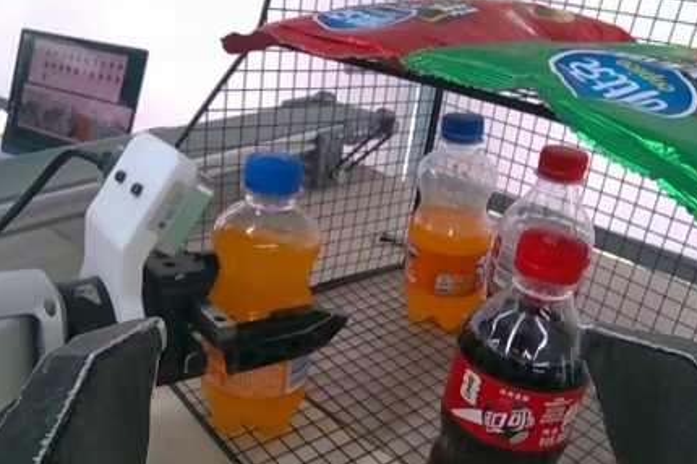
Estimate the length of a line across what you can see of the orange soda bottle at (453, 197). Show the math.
Actual size ≈ 15.1 cm
Endpoints: (440, 326), (463, 114)
Size in pixels = √((463 - 440)² + (326 - 114)²) = 213 px
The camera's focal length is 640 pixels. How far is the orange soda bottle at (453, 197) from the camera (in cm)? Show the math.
Distance = focal length × actual size / size in pixels = 640 × 15.1 / 213 = 45.4 cm
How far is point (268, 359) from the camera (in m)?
0.306
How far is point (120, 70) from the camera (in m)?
0.965
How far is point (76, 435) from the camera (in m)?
0.069
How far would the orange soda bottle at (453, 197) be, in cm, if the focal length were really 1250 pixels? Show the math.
Distance = focal length × actual size / size in pixels = 1250 × 15.1 / 213 = 88.6 cm
